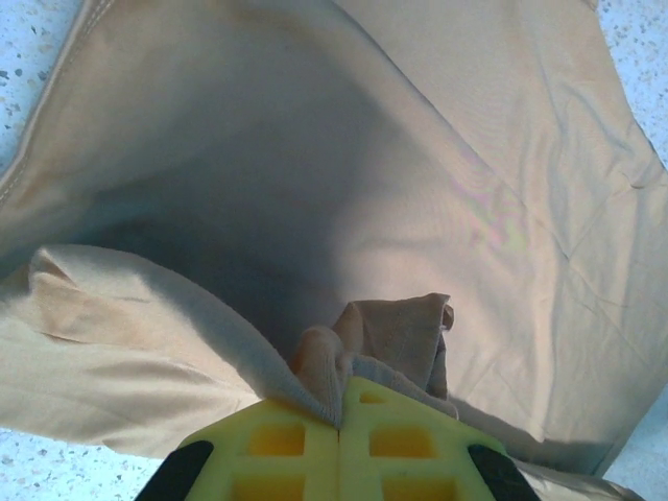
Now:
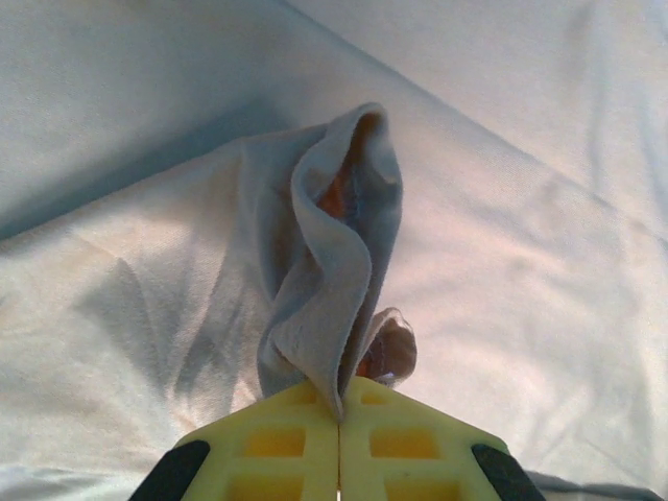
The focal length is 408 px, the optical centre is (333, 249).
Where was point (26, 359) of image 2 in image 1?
[16, 365]
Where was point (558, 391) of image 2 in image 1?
hidden
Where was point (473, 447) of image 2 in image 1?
on the gripper
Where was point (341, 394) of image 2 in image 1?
on the gripper
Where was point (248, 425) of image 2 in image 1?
on the gripper
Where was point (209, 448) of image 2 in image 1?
on the gripper
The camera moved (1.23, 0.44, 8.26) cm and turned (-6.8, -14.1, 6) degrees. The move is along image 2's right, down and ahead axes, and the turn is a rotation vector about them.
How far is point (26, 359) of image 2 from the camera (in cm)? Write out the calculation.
Match in image 1: (16, 365)
Lens distortion: small
With the camera's turn undone = (16, 365) rotated by (6.8, 14.1, -6) degrees = (168, 325)
Parallax in x = 168 - 26 = 142 px
Pixels from centre = 168 - 333 = -165 px
Depth = (focal length × move right - pixels from centre × move ahead) / parallax = (408 × 1.23 - (-165) × 8.26) / 142 = (501.84 - (-1362.9)) / 142 = 1864.74 / 142 = 13.1 cm
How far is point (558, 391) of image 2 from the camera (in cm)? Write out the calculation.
Match in image 1: hidden, so can't triangulate
Estimated depth ≈ 19.5 cm
